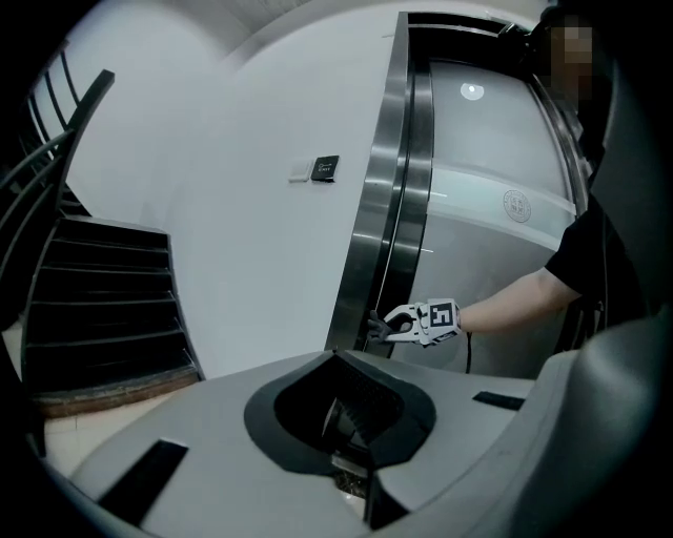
is the spot at pixel (394, 166) more distant from the lens than the spot at pixel (229, 310)
Answer:
no
In this picture, how far from the camera is the spot at pixel (378, 253)? No need to be exact. Spell it out.
Answer:
thirty-four centimetres
What's the distance between the spot at pixel (394, 166) and the spot at pixel (388, 193)? No need to be exact. Spell it out.
Answer:
eight centimetres
delta depth the spot at pixel (215, 358) vs the spot at pixel (388, 193)? No need to be exact. Spell it out.
Answer:
thirty-five centimetres
In terms of distance from the camera, does the spot at pixel (237, 304) exceed the spot at pixel (365, 209)?
Answer:
yes
How far apart, point to point, are the spot at pixel (378, 253) and the spot at pixel (237, 304)? No need to be exact. Spell it out.
Answer:
sixty centimetres
